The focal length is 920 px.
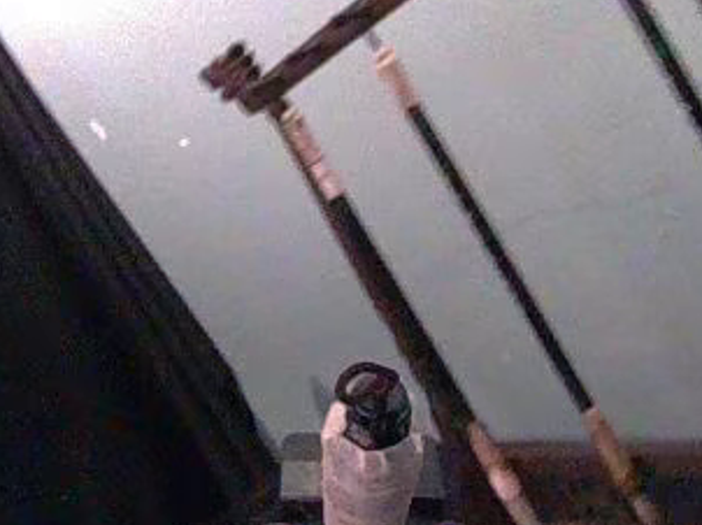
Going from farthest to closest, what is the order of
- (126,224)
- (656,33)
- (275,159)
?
1. (126,224)
2. (275,159)
3. (656,33)

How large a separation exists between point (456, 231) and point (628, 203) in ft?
0.528

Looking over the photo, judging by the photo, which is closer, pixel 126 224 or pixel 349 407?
pixel 349 407

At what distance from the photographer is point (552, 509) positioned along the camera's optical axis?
1.614 ft

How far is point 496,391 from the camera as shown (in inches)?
30.21

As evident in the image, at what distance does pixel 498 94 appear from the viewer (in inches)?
23.04

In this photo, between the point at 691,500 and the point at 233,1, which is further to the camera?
the point at 233,1

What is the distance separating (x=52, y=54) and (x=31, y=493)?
1.675 feet

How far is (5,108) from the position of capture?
1136 millimetres

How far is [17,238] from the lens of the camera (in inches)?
43.83

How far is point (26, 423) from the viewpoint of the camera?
3.509 feet

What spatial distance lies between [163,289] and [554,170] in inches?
27.22

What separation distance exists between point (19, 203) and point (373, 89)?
0.628m

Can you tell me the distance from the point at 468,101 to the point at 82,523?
73.6cm

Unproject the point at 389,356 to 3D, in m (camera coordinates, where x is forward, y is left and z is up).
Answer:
(0.872, -0.035, -0.086)

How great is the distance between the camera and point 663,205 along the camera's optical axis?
1.774 ft

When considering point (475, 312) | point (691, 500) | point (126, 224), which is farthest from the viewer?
point (126, 224)

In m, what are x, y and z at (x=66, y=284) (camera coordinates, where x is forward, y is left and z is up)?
(1.132, 0.354, -0.026)

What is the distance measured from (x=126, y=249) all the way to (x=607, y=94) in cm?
77.4

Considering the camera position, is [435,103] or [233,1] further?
[233,1]

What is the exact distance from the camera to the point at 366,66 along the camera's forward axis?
66.3 cm

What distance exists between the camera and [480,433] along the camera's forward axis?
0.484 metres

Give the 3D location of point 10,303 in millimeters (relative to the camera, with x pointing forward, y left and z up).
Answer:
(1090, 408, -48)
